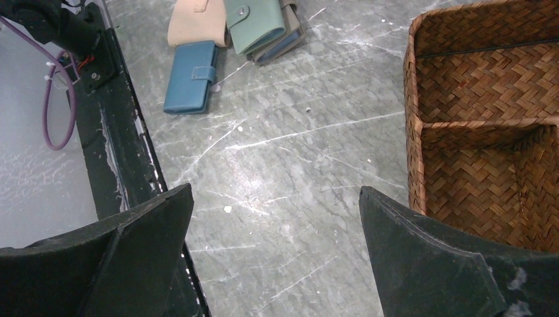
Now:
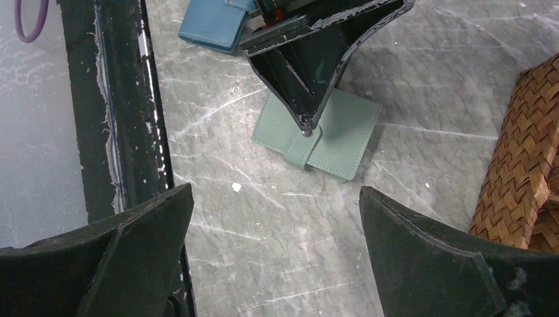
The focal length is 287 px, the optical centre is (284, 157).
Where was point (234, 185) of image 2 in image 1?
[225, 208]
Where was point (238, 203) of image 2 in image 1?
[232, 222]
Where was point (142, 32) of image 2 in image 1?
[137, 117]
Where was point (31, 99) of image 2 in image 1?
[57, 192]
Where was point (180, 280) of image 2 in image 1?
[197, 303]
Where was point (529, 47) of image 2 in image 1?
[404, 47]
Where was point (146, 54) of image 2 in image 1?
[142, 132]
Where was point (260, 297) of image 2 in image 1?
[266, 296]
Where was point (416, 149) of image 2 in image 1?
[352, 137]
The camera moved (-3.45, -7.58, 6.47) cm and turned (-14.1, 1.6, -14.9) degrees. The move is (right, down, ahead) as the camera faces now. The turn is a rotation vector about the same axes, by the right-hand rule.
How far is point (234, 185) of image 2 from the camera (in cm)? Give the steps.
In image 1: (225, 208)
Lens distortion: small
Corrected for the turn = (225, 208) rotated by (14.1, -1.6, 14.9) degrees = (215, 120)
Parallax in y = 120 - 185 = -65 px
Pixels from centre = 120 - 157 = -37 px
Depth = (focal length * move down - pixels from centre * move ahead) / parallax = (287 * (-7.58) - (-37) * 6.47) / (-65) = (-2175.46 - (-239.39)) / (-65) = -1936.07 / (-65) = 29.8 cm
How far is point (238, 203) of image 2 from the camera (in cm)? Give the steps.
In image 1: (232, 222)
Lens distortion: small
Corrected for the turn = (232, 222) rotated by (14.1, -1.6, 14.9) degrees = (219, 135)
Parallax in y = 135 - 203 = -68 px
Pixels from centre = 135 - 157 = -22 px
Depth = (focal length * move down - pixels from centre * move ahead) / parallax = (287 * (-7.58) - (-22) * 6.47) / (-68) = (-2175.46 - (-142.34)) / (-68) = -2033.12 / (-68) = 29.9 cm
